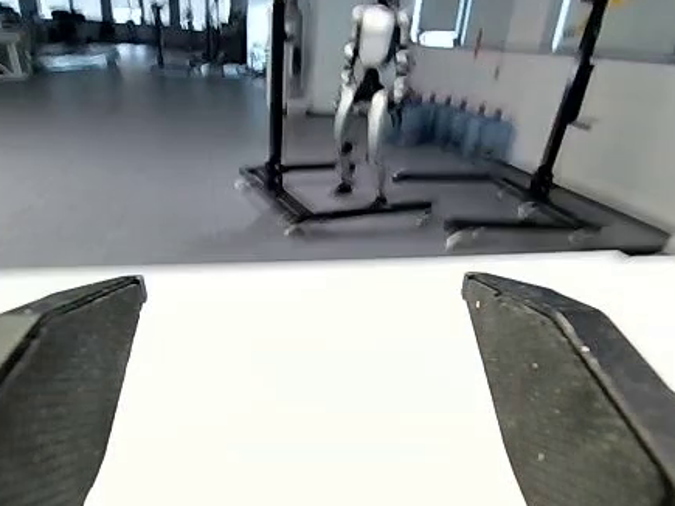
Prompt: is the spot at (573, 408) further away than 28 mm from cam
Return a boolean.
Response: True

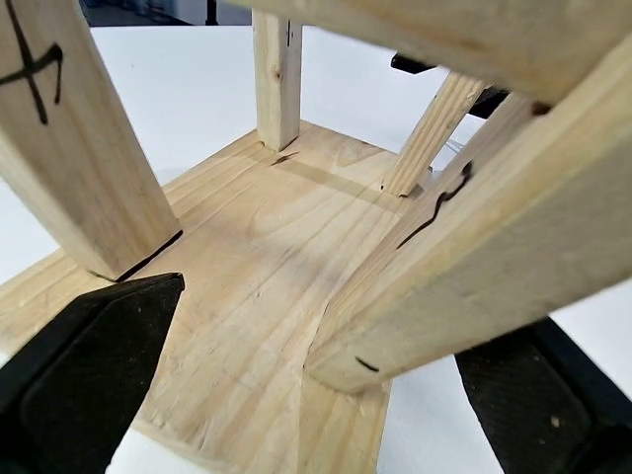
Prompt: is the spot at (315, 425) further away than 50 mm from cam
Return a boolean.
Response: True

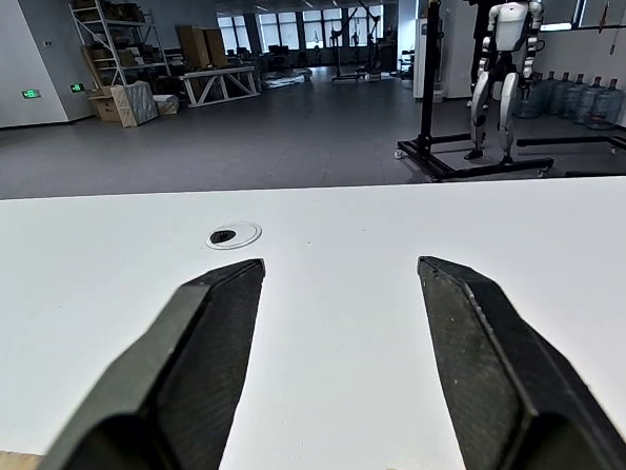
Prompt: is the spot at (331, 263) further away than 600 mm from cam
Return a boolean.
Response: False

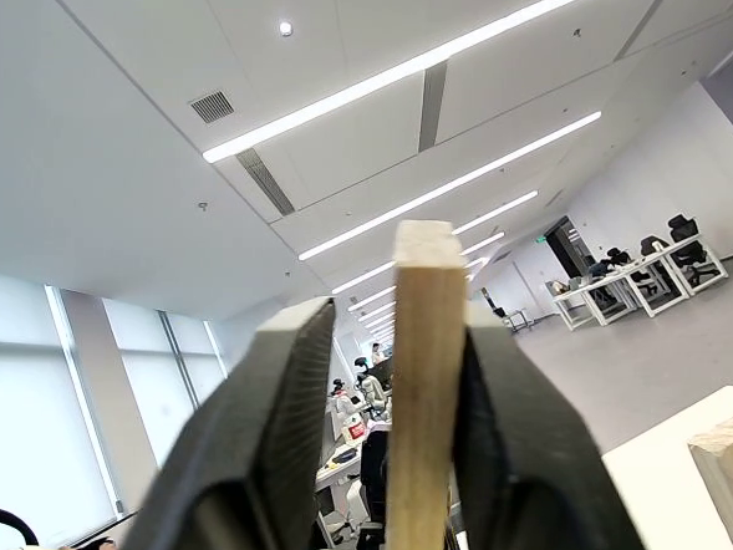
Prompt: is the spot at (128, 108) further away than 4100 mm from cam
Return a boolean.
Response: False

